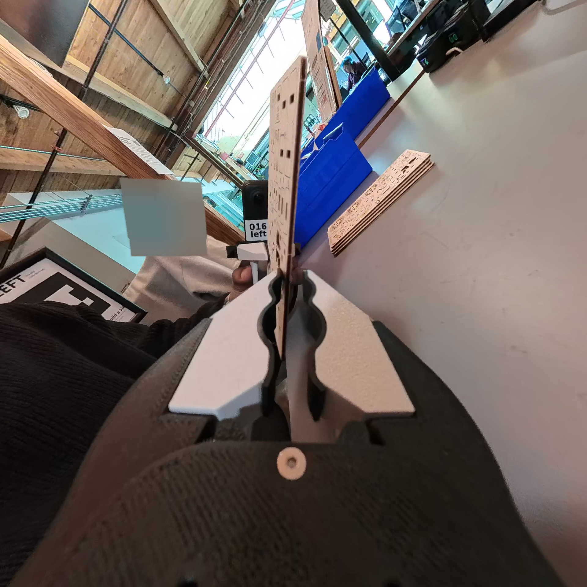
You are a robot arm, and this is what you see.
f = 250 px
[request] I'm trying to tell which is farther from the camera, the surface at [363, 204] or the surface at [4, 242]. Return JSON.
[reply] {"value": "surface at [4, 242]"}
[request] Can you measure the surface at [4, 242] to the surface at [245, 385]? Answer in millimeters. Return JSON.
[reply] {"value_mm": 5349}
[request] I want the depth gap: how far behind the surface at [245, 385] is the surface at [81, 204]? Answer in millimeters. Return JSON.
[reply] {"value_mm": 3789}
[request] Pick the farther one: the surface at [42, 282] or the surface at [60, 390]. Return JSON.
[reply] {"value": "surface at [42, 282]"}
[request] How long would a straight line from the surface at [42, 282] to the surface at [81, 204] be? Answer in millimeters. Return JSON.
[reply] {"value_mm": 4403}
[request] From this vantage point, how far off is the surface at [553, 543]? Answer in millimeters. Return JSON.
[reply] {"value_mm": 79}
